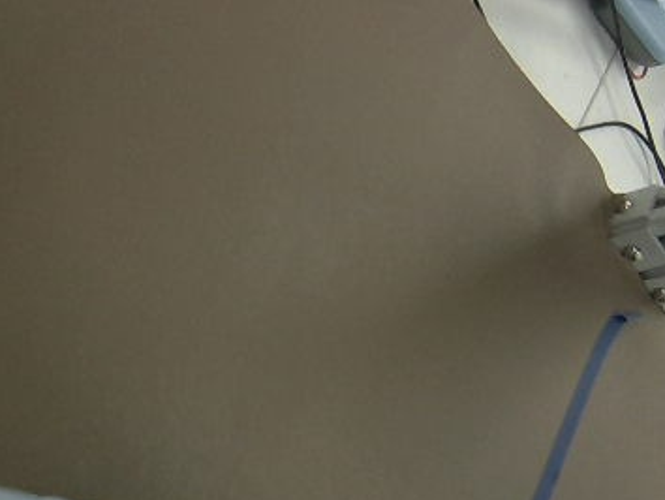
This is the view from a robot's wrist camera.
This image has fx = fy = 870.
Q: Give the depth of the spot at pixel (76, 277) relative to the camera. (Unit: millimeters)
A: Approximately 285 millimeters.
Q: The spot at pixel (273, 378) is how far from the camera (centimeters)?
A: It's roughly 32.9 centimeters from the lens.
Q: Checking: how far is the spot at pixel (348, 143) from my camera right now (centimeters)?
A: 38.5 centimeters or so.
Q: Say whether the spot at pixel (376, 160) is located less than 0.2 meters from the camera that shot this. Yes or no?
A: no
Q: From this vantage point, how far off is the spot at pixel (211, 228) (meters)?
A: Estimated at 0.327 meters.
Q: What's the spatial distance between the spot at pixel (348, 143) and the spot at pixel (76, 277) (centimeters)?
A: ~14.6 centimeters
